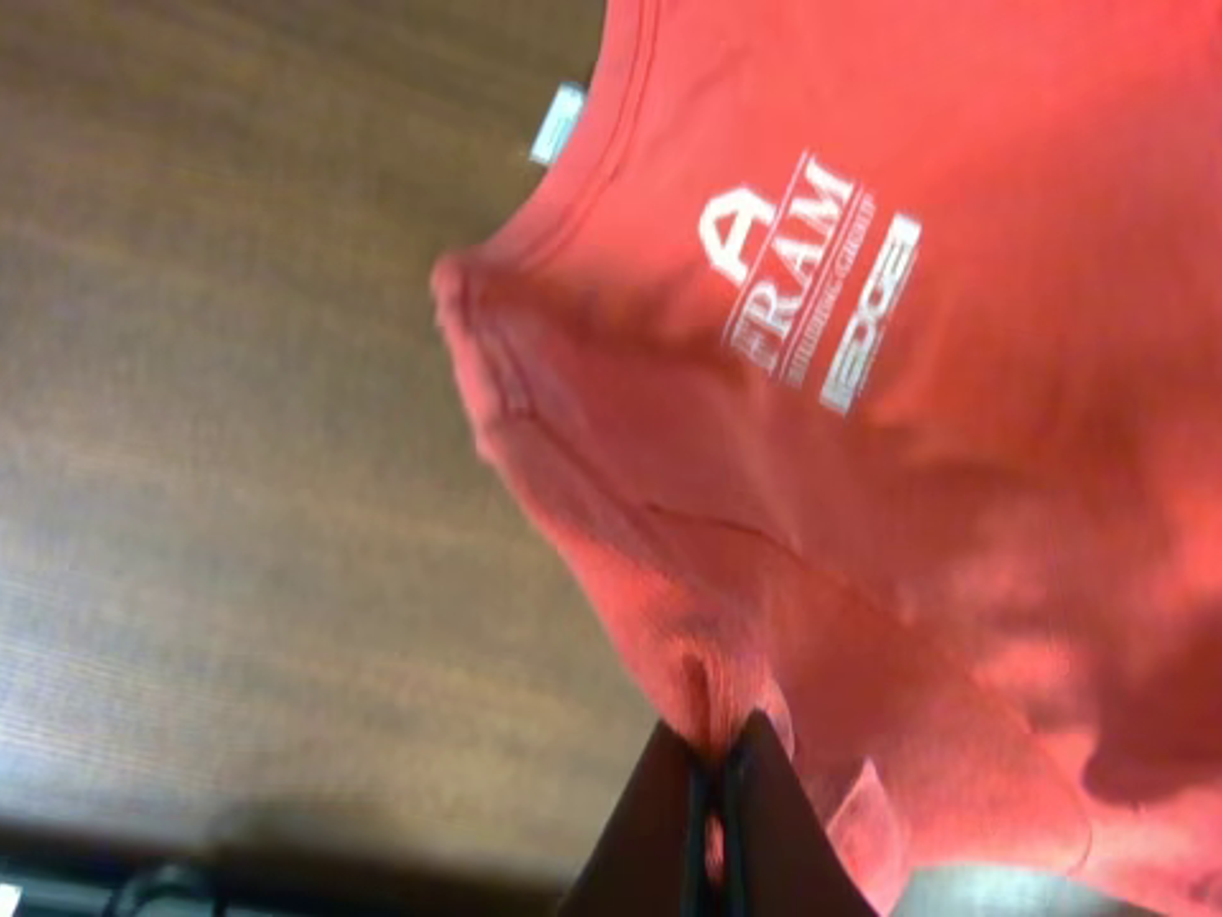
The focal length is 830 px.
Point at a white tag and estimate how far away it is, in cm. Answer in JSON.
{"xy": [571, 98], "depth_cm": 35.3}
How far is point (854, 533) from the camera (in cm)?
36.5
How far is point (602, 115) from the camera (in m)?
0.35
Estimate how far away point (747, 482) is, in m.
0.35
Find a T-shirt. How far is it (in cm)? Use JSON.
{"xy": [989, 317], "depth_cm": 39.6}
